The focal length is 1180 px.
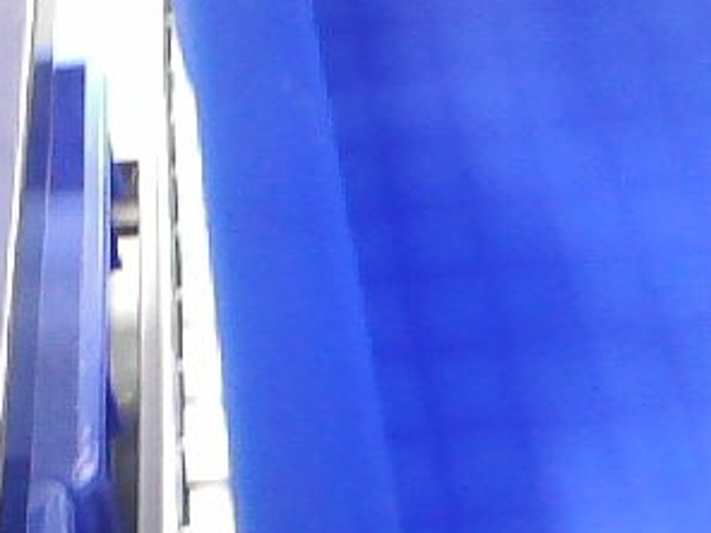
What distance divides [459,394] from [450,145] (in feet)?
0.234

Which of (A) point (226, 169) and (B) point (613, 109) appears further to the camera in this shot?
(B) point (613, 109)

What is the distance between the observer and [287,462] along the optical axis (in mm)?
103

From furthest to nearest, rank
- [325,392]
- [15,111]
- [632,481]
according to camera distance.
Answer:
[15,111] → [632,481] → [325,392]

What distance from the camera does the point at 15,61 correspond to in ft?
1.510

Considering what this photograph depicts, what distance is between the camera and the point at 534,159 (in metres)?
0.316

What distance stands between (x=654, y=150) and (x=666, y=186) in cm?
1.1

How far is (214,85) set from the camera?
0.435ft

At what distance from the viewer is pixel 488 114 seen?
0.322 meters

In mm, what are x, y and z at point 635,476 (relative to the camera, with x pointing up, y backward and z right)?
(-49, -277, 65)

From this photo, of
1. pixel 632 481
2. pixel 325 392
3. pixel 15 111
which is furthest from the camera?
pixel 15 111

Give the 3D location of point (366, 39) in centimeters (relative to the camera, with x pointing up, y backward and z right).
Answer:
(6.4, -33.4, 0.3)

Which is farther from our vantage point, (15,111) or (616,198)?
(15,111)

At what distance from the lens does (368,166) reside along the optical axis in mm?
315

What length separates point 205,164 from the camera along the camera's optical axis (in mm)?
127

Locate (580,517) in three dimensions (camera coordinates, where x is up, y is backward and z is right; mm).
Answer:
(-58, -271, 51)

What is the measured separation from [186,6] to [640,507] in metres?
0.180

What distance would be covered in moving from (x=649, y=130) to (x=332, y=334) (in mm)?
228

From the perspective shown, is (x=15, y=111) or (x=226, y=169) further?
(x=15, y=111)

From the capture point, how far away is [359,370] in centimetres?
11.2

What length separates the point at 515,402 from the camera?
0.936 feet

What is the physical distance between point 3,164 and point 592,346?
236mm

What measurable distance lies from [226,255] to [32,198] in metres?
0.319
